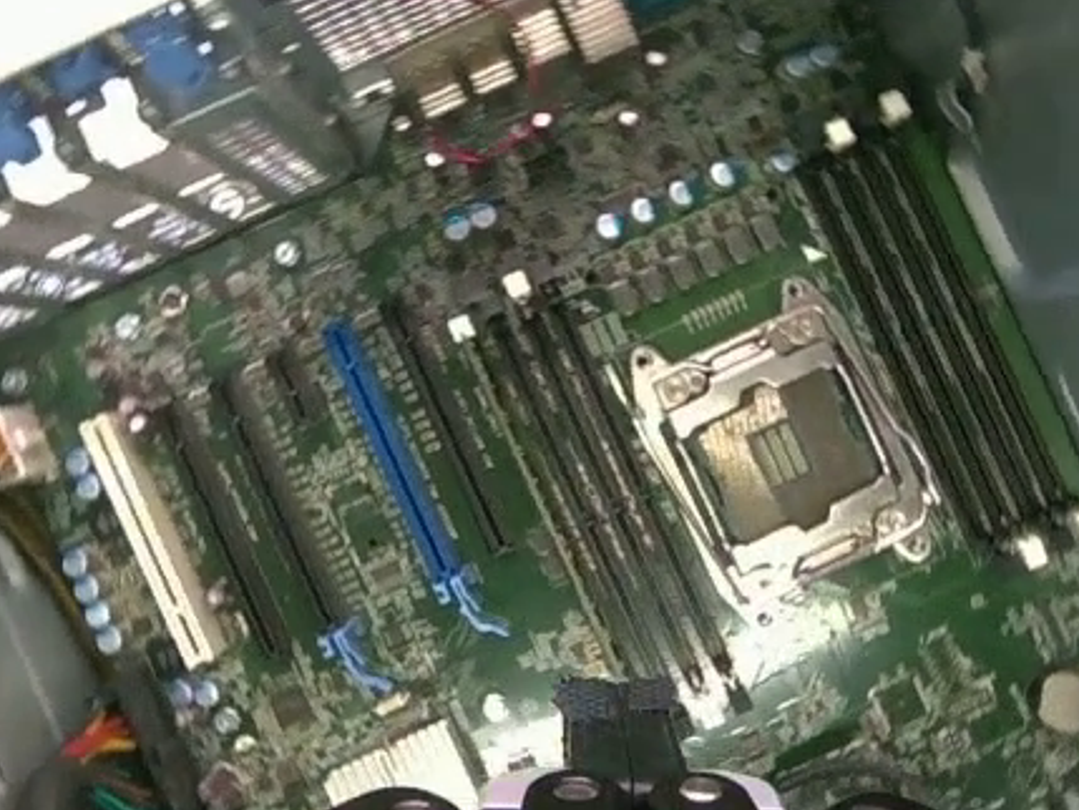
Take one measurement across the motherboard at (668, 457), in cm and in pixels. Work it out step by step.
Real span ≈ 31.4 cm
Endpoints: (163, 698), (1005, 297)
Span in the image = √((1005 - 163)² + (698 - 297)²) = 933 px
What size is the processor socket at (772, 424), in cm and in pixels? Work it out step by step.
Real span ≈ 8.4 cm
Endpoints: (733, 338), (836, 567)
Span in the image = √((836 - 733)² + (567 - 338)²) = 251 px
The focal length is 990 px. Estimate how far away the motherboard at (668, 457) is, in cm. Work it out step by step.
Depth = focal length × real span / span in the image = 990 × 31.4 / 933 = 33.3 cm
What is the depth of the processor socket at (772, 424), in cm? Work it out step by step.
Depth = focal length × real span / span in the image = 990 × 8.4 / 251 = 33.1 cm
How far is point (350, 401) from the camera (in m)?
0.332
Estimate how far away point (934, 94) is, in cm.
32.7
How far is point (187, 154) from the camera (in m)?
0.247
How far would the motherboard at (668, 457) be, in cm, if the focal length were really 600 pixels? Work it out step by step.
Depth = focal length × real span / span in the image = 600 × 31.4 / 933 = 20.2 cm
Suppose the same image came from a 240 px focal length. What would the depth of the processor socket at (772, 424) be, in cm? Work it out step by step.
Depth = focal length × real span / span in the image = 240 × 8.4 / 251 = 8.0 cm
